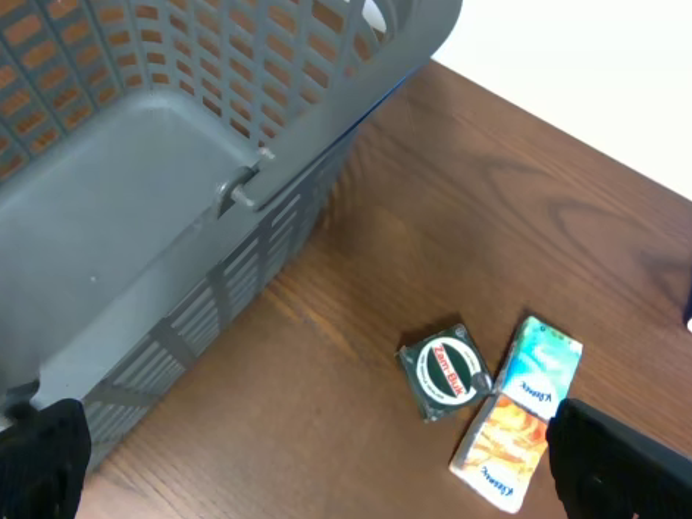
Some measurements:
The point at [301, 399] is at a depth of 402mm.
For the point at [38, 175] versus the point at [666, 156], closer to the camera is the point at [38, 175].
Of the point at [391, 153] and the point at [535, 396], the lower depth value goes to the point at [535, 396].
The estimated distance from the point at [38, 175] to the point at [535, 396] is 486mm.
Seen from the camera, the point at [124, 86] lies at a depth of 458mm.
